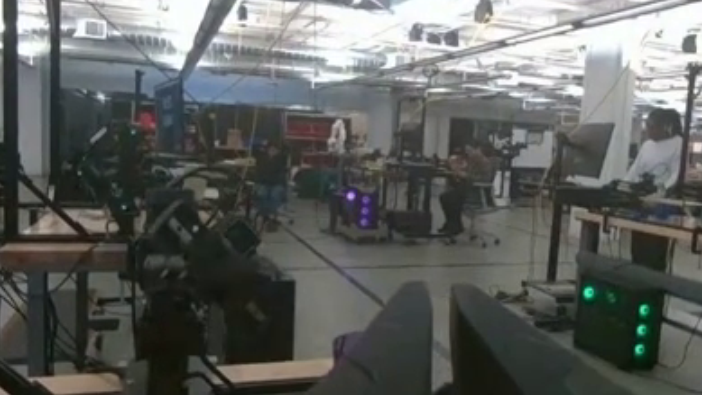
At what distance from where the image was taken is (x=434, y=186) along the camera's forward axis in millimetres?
5630

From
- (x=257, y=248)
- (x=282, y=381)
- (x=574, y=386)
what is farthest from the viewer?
(x=282, y=381)

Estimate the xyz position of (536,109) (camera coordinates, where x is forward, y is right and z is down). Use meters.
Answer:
(5.615, 1.807, -0.856)

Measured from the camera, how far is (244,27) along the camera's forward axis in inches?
212.62

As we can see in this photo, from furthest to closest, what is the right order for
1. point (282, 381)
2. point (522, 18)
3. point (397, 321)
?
point (522, 18) > point (282, 381) > point (397, 321)

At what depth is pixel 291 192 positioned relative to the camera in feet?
18.195

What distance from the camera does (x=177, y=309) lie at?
2.528 ft

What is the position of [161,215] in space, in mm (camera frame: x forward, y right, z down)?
(689, -222, 22)

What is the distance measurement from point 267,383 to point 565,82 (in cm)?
535.5

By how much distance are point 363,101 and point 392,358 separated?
561.9cm

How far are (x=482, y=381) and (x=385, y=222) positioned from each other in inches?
219.44

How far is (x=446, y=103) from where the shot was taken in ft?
18.475

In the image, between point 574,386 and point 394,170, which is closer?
point 574,386

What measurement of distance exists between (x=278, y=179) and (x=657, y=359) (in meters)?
3.455

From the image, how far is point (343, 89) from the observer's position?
5583mm

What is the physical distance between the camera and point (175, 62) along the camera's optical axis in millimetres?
5090

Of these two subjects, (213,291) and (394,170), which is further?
(394,170)

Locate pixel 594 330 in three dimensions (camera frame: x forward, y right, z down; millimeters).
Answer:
(3687, 1581, 866)

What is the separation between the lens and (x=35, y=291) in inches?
72.83

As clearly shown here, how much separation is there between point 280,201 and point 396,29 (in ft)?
6.399

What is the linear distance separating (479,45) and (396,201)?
65.50 inches

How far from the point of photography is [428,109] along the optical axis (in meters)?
5.639
